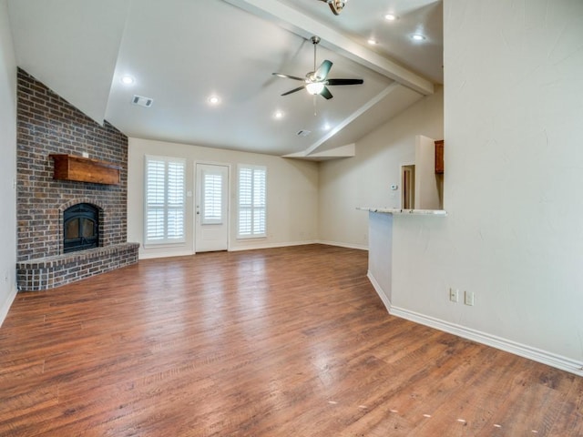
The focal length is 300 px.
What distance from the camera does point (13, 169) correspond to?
3551 millimetres

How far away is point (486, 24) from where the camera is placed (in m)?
2.57

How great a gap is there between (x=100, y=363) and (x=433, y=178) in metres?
3.66

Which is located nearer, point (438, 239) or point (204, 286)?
point (438, 239)

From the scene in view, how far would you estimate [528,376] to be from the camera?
2.05 metres

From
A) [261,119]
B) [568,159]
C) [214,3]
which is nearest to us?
[568,159]

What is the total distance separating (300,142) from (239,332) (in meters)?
5.61

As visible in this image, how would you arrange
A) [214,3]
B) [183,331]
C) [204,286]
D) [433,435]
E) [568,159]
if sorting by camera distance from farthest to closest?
[204,286], [214,3], [183,331], [568,159], [433,435]

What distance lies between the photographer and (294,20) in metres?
3.51

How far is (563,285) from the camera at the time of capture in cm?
218

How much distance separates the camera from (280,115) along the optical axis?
19.4 ft

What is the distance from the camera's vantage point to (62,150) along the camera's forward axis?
4.47 m

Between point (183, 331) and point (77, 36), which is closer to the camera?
point (183, 331)

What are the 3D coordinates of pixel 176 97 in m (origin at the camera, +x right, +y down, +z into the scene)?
(-1.88, -1.97, 4.88)

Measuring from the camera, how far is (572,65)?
2150 mm

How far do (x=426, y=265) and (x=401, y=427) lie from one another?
5.52ft

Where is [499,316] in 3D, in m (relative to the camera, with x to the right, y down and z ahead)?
(1.72, 0.81, 2.46)

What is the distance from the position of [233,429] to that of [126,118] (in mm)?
5470

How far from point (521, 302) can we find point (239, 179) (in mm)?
6300

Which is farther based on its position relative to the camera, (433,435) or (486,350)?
(486,350)

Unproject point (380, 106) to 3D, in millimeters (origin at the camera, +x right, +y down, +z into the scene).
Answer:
(1825, -2293, 6141)

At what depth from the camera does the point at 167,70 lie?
4.18 m

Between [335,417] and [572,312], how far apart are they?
6.24 feet
